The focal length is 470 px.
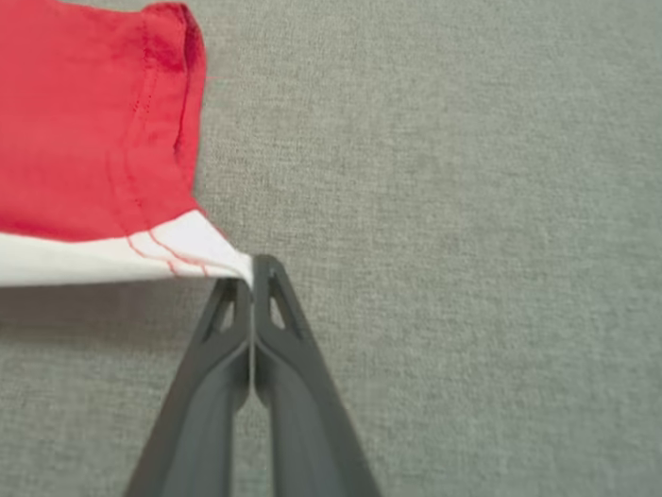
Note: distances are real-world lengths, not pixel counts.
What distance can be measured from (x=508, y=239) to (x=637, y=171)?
0.064 metres

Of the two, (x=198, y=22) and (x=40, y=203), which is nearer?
(x=40, y=203)

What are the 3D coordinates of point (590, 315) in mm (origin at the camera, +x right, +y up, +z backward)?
(75, -19, -154)

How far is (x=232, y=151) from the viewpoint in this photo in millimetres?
168

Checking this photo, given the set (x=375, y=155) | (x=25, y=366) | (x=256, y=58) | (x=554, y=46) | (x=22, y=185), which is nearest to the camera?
(x=25, y=366)

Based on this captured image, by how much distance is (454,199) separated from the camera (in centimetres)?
17.0

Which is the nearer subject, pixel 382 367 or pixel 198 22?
pixel 382 367

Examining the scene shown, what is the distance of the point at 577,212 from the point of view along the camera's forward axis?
0.572 ft

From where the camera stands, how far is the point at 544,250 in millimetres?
164

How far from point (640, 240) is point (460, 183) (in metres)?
0.058

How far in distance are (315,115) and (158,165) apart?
0.214 feet

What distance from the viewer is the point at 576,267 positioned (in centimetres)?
16.2

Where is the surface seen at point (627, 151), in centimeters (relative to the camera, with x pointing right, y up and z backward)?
(10.9, 3.6, -19.4)

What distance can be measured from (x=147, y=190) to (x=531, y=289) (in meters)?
0.125

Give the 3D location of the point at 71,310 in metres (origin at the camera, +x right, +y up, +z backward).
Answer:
(-0.078, -0.019, -0.130)

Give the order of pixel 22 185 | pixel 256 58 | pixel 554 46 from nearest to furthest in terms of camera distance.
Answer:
pixel 22 185, pixel 256 58, pixel 554 46

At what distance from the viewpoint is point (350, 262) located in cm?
15.2

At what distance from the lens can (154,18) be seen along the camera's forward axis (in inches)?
7.38

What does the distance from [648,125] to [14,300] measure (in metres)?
0.241

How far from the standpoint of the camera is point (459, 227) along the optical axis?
6.48 inches

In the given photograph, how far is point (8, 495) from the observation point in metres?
0.106

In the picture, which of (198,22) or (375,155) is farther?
(198,22)

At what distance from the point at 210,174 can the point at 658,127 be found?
176 millimetres
